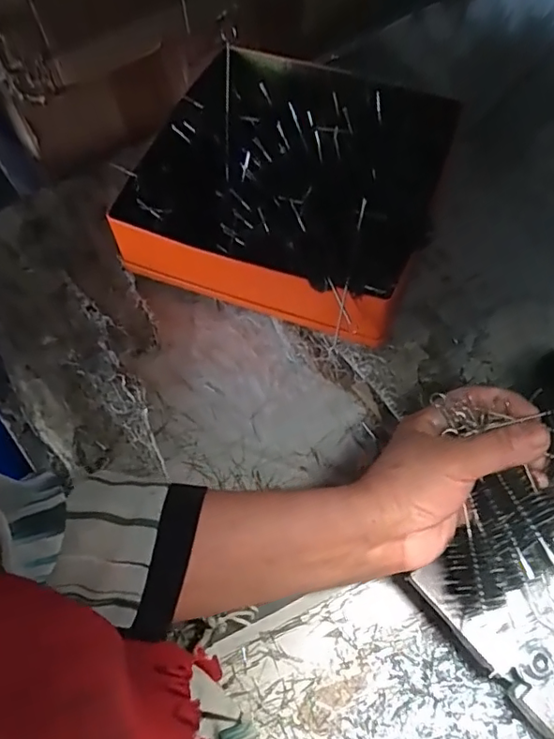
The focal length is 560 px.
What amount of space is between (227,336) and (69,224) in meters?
0.20

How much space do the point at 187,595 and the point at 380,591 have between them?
0.16 meters

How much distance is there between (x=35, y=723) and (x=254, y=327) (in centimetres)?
35.6

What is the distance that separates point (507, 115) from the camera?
60.6 cm

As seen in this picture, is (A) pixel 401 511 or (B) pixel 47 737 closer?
(B) pixel 47 737

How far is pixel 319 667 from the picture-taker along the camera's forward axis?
0.36m

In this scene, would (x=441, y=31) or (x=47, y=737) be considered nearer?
(x=47, y=737)

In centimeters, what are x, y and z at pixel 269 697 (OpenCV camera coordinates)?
(-0.5, 21.9, 35.2)

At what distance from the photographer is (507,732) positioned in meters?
0.32

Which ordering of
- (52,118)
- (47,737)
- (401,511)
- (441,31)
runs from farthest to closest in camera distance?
(441,31), (52,118), (401,511), (47,737)

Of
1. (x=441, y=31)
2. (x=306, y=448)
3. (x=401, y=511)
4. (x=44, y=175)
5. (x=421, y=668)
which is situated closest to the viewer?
(x=401, y=511)

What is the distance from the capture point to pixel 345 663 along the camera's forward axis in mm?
359

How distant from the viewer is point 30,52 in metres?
0.51

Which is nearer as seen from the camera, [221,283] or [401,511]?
[401,511]

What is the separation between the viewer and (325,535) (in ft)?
0.95

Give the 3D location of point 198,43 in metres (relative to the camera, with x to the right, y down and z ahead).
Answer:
(-0.078, -0.325, 0.607)

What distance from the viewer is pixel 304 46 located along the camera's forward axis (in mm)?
724

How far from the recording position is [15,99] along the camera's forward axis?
53.4 cm

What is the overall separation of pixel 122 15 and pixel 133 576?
0.49m

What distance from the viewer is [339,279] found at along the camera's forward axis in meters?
0.42

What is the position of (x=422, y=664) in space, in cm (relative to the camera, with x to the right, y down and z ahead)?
(9.8, 19.9, 35.4)

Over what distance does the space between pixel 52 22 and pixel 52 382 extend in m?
0.31

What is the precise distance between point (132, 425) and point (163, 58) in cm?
36.6
